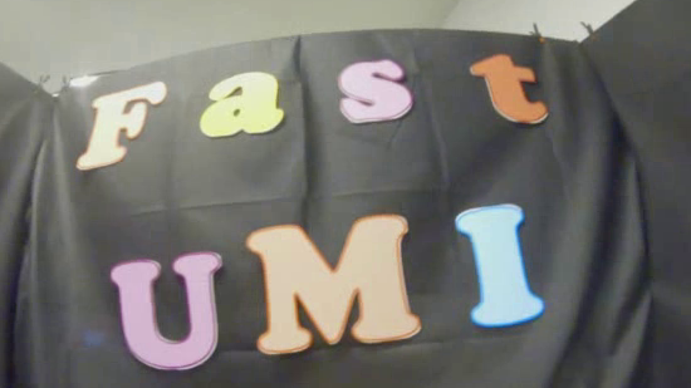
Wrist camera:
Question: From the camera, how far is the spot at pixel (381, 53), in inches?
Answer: 48

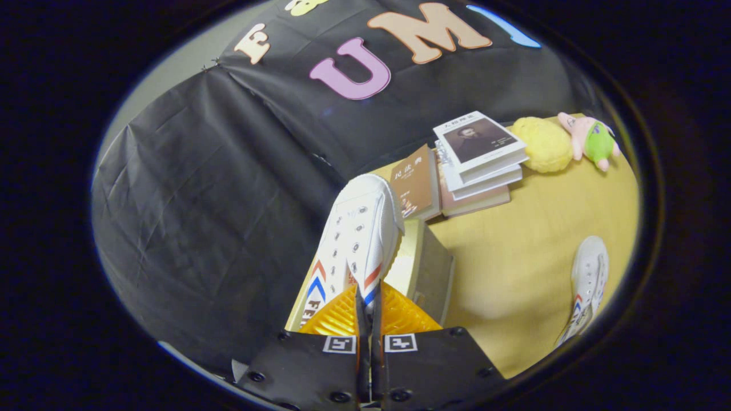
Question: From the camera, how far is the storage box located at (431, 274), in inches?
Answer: 9

